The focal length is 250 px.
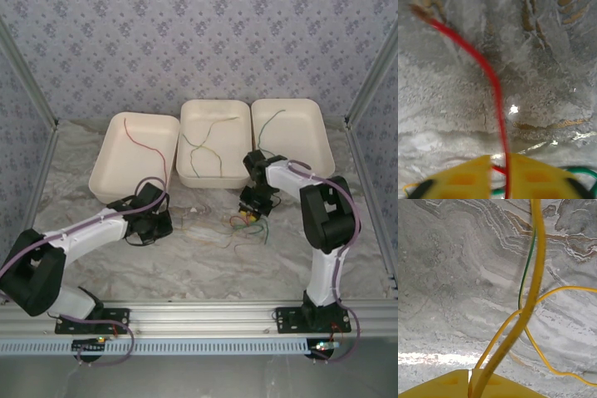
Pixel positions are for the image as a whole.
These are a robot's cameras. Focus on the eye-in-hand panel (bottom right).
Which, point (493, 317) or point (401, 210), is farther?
point (493, 317)

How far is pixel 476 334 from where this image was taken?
0.142 m

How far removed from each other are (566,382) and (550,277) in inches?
3.25

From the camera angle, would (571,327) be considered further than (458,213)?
Yes

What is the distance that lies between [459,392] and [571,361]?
12.9 centimetres

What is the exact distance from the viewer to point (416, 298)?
4.71 inches

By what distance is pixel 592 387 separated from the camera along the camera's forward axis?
204mm

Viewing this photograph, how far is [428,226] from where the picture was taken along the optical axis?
11.3 cm

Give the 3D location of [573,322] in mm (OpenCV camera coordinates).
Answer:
(50, 16, 175)

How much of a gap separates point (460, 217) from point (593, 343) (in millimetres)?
133

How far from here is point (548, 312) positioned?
0.162 m

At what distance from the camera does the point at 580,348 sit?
18.5 cm

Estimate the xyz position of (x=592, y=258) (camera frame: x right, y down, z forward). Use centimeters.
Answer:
(6.0, -2.6, 16.7)

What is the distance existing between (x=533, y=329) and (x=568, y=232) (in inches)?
2.44

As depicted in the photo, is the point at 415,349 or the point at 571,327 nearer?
the point at 415,349

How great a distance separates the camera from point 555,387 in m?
0.185

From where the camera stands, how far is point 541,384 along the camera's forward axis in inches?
6.97
